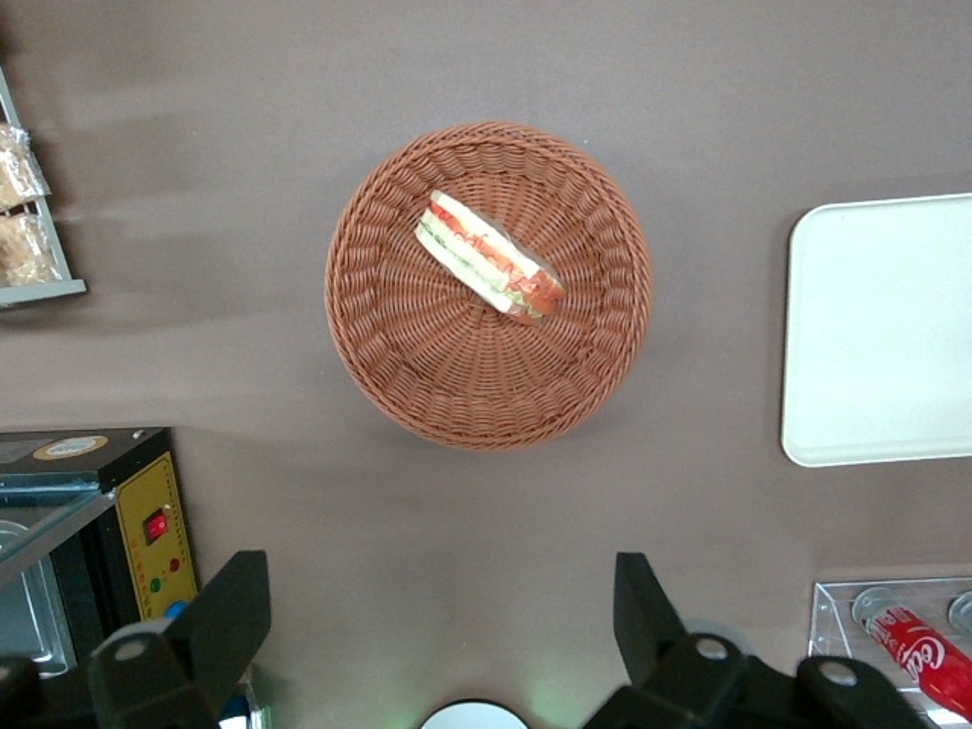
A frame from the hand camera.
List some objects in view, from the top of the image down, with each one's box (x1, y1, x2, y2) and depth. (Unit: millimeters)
gray rack: [0, 67, 87, 310], 532 mm
wicker basket: [325, 123, 652, 450], 590 mm
wrapped sandwich: [415, 190, 565, 325], 482 mm
white tray: [782, 194, 972, 466], 591 mm
wrapped bread: [0, 214, 62, 286], 552 mm
clear plastic tray: [808, 577, 972, 727], 672 mm
red cola bottle: [852, 588, 972, 721], 559 mm

